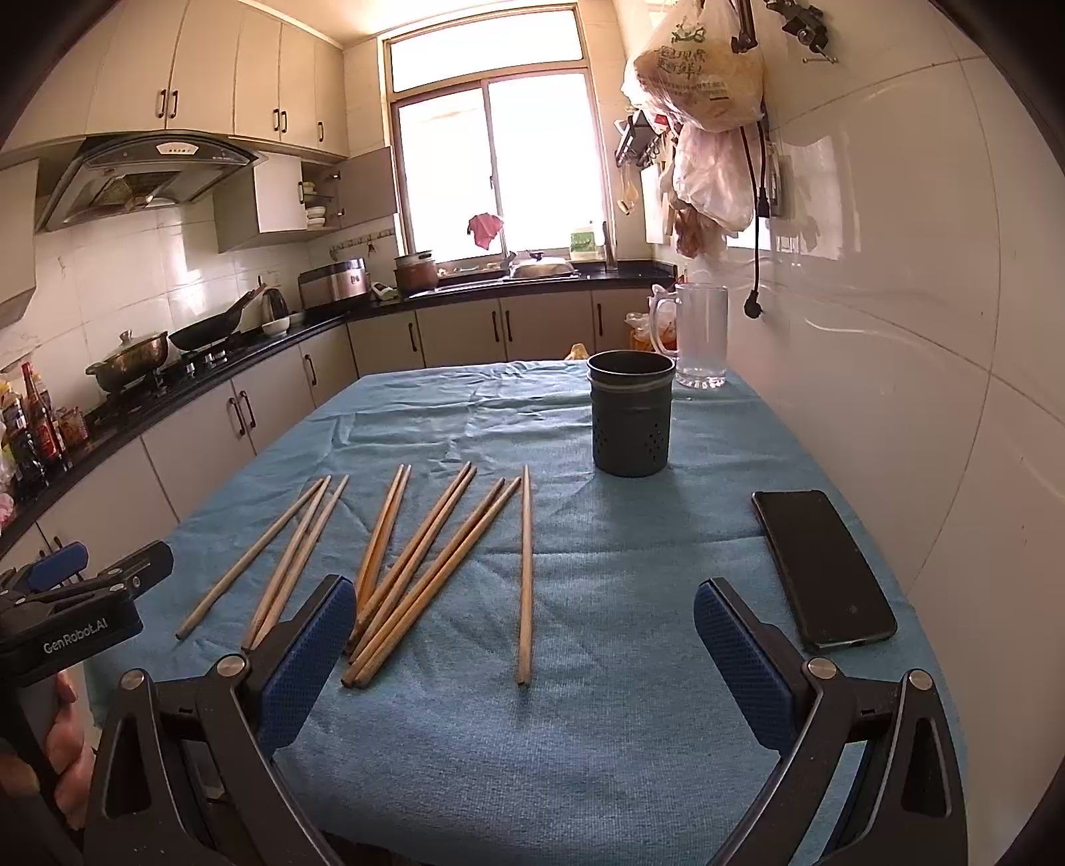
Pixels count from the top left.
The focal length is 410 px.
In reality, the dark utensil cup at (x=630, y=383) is 0.071 meters wide.
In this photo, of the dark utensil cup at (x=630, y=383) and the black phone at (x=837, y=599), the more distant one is the dark utensil cup.
